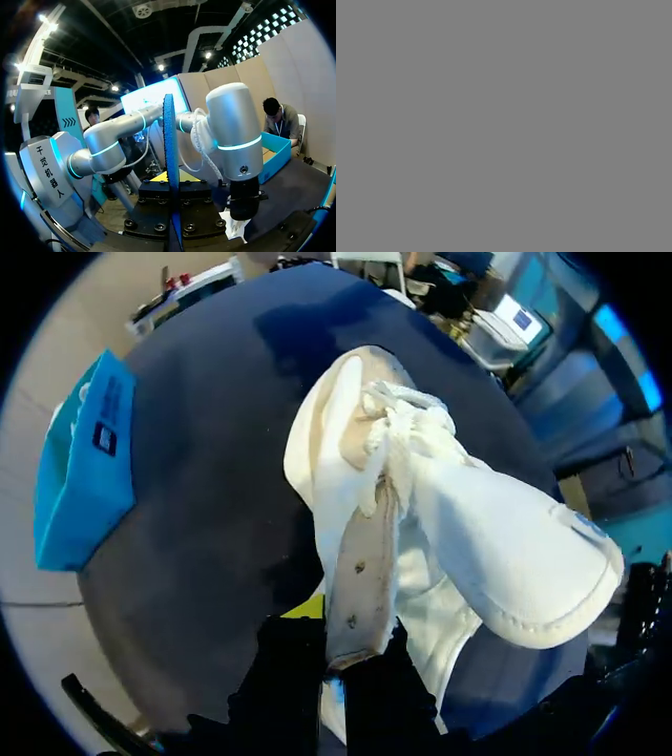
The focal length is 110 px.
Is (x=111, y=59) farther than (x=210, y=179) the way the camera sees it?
Yes

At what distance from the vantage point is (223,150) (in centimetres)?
19.8

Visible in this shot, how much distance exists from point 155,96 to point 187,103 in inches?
22.58

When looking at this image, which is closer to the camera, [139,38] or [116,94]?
[139,38]

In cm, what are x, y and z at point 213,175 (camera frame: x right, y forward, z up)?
(26.5, 69.6, -32.2)

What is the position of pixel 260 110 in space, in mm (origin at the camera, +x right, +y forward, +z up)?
(1885, 1879, 410)

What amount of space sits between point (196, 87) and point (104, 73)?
3.976 m

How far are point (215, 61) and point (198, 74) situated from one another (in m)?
3.901

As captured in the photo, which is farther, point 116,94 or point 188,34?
point 116,94

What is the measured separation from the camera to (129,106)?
1750mm

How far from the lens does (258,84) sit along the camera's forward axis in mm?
1690

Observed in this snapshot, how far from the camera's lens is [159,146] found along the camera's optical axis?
2265 mm

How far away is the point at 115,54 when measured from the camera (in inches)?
112.51

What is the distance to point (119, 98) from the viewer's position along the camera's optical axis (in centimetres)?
501.4

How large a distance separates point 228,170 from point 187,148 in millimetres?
1898

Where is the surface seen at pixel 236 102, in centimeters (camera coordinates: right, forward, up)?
(10.2, 16.1, 4.5)

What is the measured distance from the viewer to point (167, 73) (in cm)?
512.5

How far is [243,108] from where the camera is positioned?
0.520 feet

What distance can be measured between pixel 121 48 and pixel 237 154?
4.252m

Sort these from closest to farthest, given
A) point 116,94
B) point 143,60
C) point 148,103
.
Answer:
point 148,103 → point 143,60 → point 116,94

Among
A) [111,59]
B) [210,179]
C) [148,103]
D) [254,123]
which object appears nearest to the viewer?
[254,123]

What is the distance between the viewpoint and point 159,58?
13.528 feet

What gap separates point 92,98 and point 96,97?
0.207m
